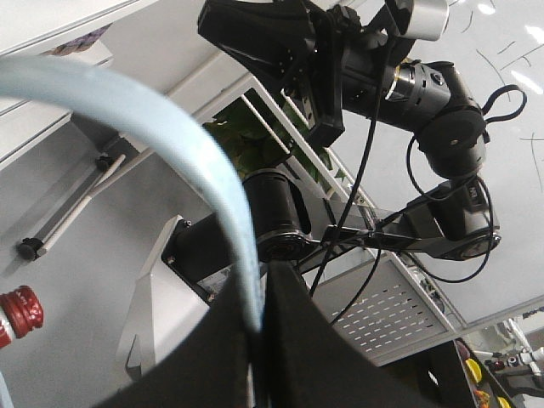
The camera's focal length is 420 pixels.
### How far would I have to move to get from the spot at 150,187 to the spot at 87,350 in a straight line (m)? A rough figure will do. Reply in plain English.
distance from the spot at 150,187 to the spot at 87,350 is roughly 0.7 m

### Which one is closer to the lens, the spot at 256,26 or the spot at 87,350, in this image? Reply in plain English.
Of the two, the spot at 256,26 and the spot at 87,350, the one nearest the camera is the spot at 256,26.

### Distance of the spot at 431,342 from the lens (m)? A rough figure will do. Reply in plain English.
The estimated depth of the spot at 431,342 from the camera is 1.4 m.

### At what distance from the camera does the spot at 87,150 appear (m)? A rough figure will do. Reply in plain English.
In camera coordinates, the spot at 87,150 has a depth of 1.5 m.

